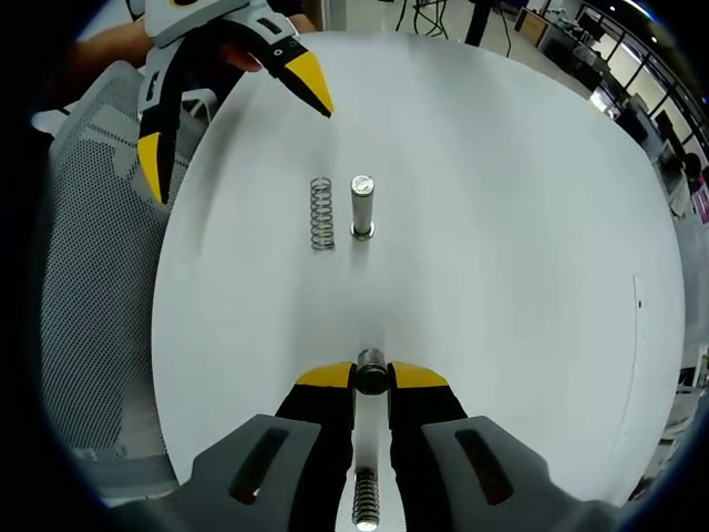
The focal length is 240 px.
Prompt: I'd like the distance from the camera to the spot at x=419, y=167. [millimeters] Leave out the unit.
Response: 178

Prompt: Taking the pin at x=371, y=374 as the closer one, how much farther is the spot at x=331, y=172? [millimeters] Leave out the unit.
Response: 67

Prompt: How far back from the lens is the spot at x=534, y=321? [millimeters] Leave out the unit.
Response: 144

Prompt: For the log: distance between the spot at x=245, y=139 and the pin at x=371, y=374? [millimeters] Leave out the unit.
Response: 233

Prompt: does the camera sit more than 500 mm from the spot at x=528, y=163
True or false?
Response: False

